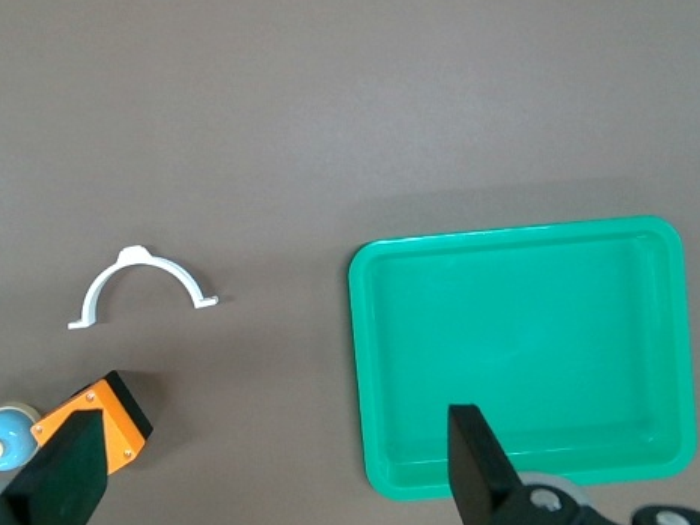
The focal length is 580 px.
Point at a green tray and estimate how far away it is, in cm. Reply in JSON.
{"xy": [554, 327], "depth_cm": 59.9}
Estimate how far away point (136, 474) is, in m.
0.606
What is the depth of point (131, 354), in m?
0.602
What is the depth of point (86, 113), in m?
0.596
